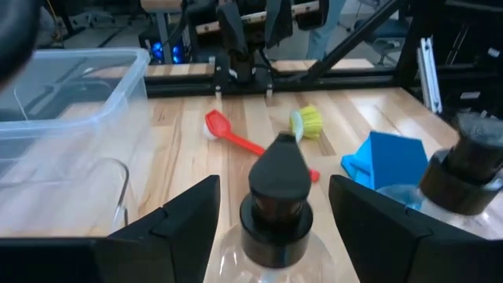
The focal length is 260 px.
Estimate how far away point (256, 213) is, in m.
0.092
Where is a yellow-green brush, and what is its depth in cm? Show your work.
Pixel: (306, 121)
Edges: (291, 129), (321, 119)
Apparent size = √((321 - 291)² + (129 - 119)²) = 32 px
Actual size ≈ 5.2 cm
Distance = focal length × actual size / apparent size = 260 × 5.2 / 32 = 42.2 cm
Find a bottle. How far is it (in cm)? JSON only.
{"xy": [269, 251], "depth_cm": 9.0}
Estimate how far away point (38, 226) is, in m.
0.287
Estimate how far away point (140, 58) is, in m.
0.305
